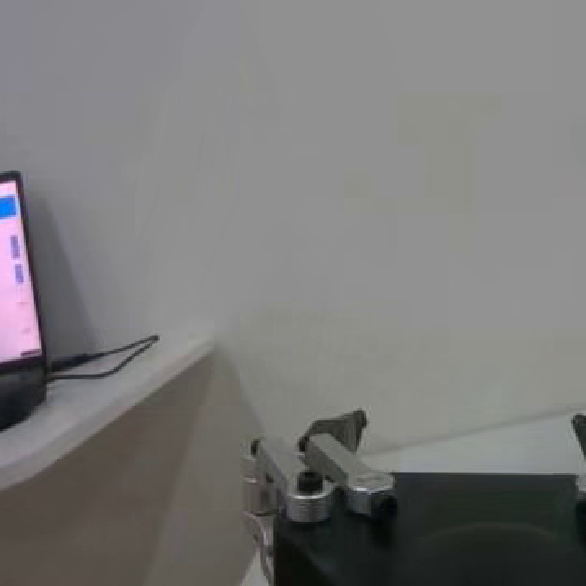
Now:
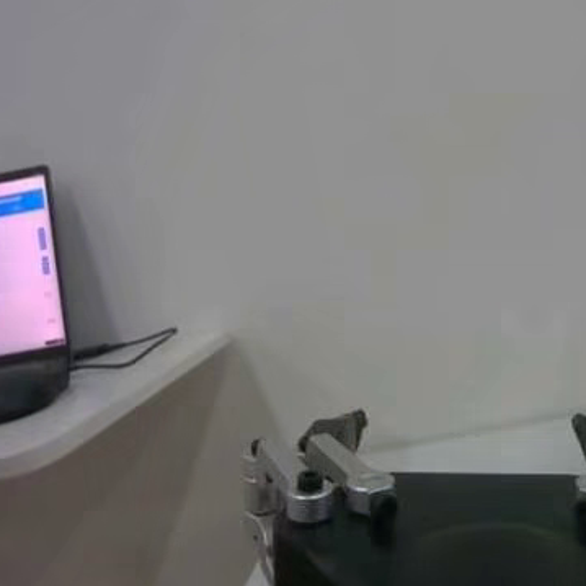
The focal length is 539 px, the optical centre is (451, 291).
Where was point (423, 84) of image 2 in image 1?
[404, 82]
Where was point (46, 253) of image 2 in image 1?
[19, 262]
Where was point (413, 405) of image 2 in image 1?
[402, 407]
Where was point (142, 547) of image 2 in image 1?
[127, 560]
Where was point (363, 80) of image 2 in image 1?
[343, 80]
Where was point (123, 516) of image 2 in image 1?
[106, 529]
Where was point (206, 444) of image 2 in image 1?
[191, 453]
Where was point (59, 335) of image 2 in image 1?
[35, 346]
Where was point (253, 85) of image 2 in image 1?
[231, 86]
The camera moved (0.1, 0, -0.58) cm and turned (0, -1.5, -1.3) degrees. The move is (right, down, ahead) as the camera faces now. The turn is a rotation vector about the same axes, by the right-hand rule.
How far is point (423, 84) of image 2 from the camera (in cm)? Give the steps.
Match in image 1: (404, 82)
Lens distortion: small
Corrected for the turn = (404, 82) rotated by (0, 1.5, 1.3) degrees = (423, 82)
Disparity in y = 82 - 84 = -2 px, too small to triangulate
Estimated depth ≈ 66.1 cm
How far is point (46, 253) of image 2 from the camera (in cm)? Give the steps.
Match in image 1: (19, 262)
Lens distortion: too large to triangulate
Estimated depth ≈ 68.4 cm
